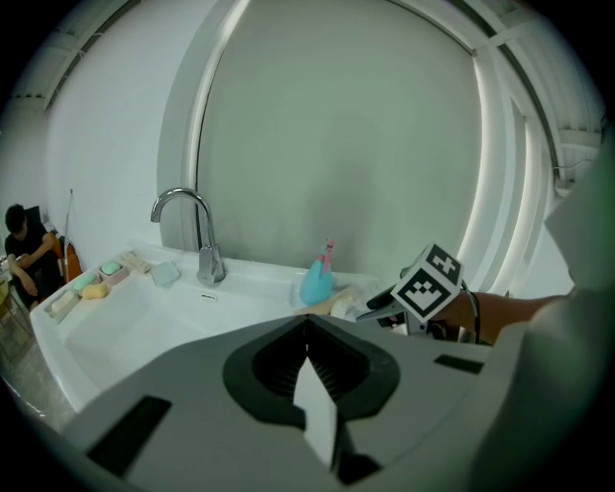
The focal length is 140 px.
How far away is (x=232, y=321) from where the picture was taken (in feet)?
1.16

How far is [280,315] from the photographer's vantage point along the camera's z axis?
35.5 cm

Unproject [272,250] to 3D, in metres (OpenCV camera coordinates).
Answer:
(-0.159, 0.022, 0.641)

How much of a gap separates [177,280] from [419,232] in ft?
3.33

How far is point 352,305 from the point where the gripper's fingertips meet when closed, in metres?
0.26

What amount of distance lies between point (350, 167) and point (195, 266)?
663mm

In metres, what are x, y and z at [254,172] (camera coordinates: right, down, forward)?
(-0.210, -0.288, 0.516)

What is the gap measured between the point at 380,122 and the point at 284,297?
2.431 ft

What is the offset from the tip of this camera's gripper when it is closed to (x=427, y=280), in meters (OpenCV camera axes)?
(0.142, -0.010, 0.039)

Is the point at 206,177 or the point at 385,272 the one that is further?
the point at 385,272

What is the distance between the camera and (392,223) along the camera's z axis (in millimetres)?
614

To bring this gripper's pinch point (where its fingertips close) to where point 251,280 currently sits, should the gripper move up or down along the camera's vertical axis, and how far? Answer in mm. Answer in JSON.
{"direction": "down", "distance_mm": 51}

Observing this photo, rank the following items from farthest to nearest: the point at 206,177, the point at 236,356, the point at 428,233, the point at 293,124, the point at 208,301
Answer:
the point at 428,233
the point at 206,177
the point at 293,124
the point at 208,301
the point at 236,356

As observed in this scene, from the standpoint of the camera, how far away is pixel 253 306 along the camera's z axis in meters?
0.35

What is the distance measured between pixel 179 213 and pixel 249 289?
454mm

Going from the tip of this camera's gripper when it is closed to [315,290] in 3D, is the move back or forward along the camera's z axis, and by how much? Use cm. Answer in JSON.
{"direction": "forward", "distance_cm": 25.2}

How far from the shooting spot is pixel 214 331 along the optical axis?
0.35 m

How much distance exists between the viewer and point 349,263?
68.4 cm

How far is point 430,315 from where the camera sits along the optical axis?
14.4 cm

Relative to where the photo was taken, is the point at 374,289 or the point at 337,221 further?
the point at 337,221

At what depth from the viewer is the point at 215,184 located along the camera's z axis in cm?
52.2

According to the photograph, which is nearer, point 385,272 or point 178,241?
point 178,241

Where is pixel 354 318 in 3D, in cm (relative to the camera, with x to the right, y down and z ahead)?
(10.1, 16.0, 28.9)

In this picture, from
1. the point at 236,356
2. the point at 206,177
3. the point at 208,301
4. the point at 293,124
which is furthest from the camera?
the point at 206,177

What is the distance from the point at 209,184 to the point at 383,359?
0.72m

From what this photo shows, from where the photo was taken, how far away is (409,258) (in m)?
0.69

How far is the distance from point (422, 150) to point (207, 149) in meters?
0.94
